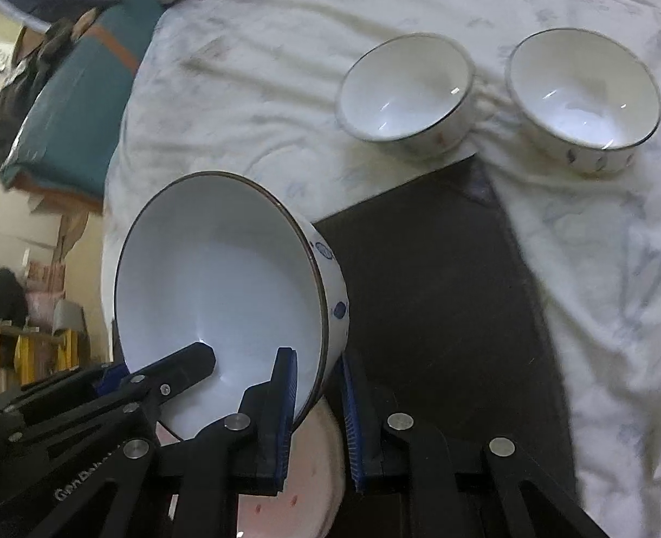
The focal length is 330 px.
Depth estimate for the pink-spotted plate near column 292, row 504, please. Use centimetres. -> 19.9 centimetres
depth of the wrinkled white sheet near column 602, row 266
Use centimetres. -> 15.7 centimetres
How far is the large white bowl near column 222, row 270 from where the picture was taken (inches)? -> 6.2 inches
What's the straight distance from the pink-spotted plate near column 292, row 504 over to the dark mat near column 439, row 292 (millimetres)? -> 187 millimetres
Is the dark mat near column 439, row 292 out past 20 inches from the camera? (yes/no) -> no
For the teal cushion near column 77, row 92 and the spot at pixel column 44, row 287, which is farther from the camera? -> the spot at pixel column 44, row 287
